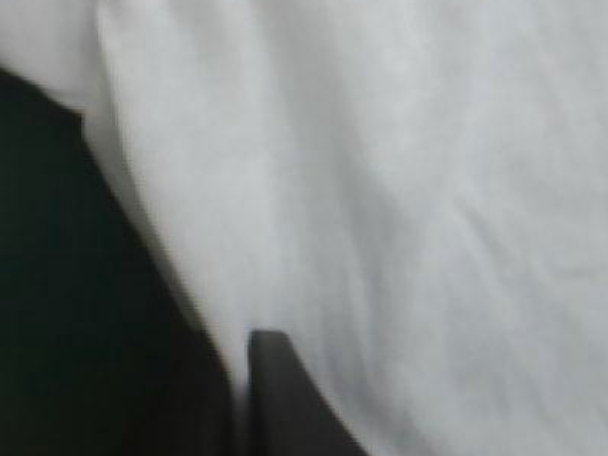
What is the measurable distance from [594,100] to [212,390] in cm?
7.8

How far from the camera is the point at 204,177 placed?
0.372 feet

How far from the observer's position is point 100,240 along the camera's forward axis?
0.375ft

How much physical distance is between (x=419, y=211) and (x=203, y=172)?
0.035 m

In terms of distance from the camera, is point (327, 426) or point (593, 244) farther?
point (593, 244)

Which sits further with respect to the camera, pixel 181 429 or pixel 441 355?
pixel 441 355

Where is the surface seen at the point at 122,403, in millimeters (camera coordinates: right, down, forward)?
(-29, 28, 121)

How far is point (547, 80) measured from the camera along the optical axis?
0.413 feet

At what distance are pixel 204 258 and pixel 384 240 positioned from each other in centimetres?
2.9

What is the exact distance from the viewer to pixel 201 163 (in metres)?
0.113

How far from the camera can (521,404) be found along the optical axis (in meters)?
0.132

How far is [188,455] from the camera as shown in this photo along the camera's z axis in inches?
3.23

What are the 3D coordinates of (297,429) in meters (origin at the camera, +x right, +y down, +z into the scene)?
(-0.001, 0.023, 0.088)

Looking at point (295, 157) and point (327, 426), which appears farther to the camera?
point (295, 157)

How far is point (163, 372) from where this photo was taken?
12.1 centimetres

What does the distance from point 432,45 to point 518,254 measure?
0.036 metres

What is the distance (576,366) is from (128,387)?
0.074 m

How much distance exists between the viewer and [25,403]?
11.9 centimetres

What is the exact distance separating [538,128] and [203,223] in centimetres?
5.6

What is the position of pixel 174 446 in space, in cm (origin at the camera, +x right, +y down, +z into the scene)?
(-1.4, 2.4, 8.4)

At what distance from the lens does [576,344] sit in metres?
0.132
